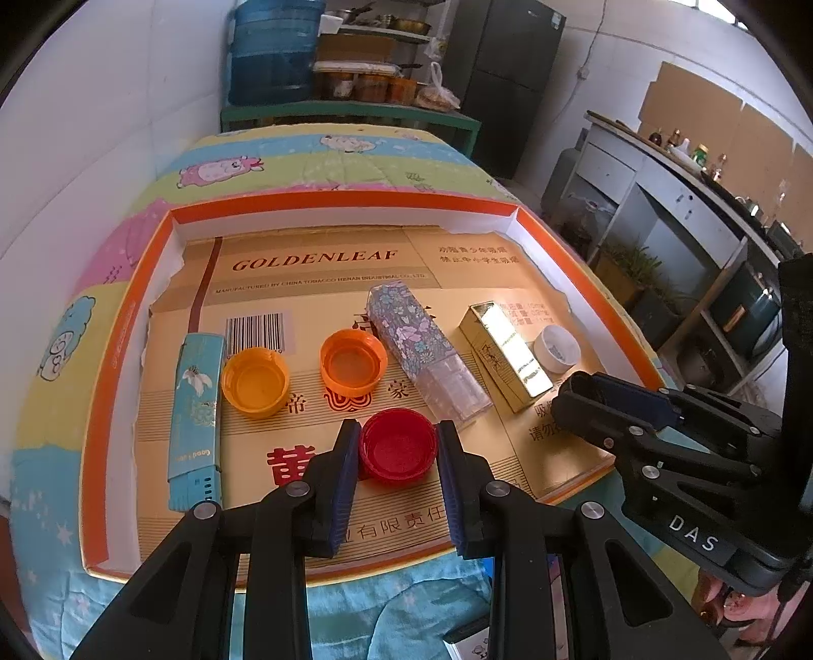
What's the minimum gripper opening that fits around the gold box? 2.4 cm.
